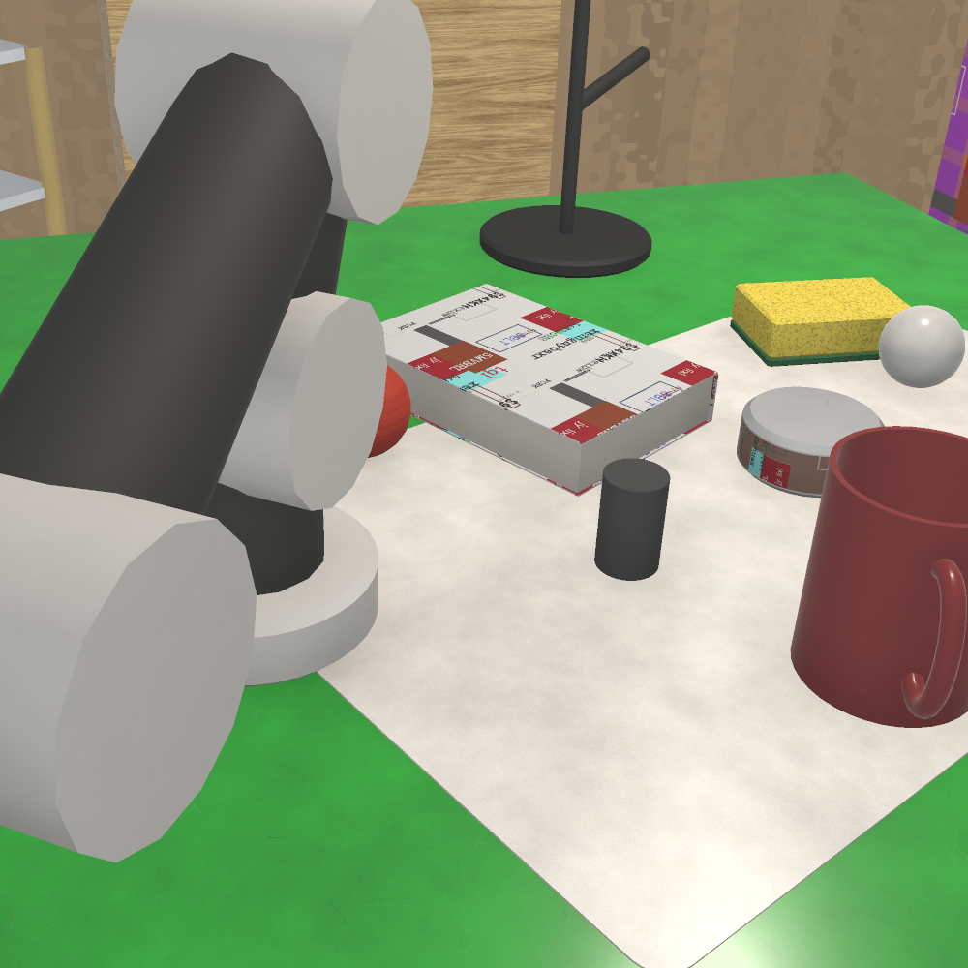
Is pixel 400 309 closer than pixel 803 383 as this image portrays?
No

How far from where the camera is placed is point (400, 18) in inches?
20.55

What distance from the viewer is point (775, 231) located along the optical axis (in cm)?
115.5

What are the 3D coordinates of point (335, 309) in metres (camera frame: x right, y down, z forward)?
(-0.062, -0.073, 0.524)

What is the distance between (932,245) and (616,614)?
2.187 ft

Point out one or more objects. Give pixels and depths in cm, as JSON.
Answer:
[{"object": "mug", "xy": [890, 580], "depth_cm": 53.8}, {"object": "can", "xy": [798, 436], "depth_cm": 73.7}]

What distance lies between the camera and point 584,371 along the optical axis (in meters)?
0.801

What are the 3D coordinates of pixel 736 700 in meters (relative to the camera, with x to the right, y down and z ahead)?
(0.117, 0.100, 0.585)

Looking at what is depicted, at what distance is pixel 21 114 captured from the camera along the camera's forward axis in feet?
9.733

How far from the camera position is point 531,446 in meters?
0.751

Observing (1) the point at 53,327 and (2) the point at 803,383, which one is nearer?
(1) the point at 53,327

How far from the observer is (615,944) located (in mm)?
464

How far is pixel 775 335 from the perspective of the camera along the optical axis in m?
0.887

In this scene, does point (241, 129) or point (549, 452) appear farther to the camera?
point (549, 452)

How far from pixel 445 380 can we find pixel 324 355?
261 millimetres

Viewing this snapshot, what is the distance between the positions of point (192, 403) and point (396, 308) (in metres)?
0.588

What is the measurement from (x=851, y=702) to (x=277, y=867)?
0.876 feet

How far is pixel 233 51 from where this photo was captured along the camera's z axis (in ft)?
1.642
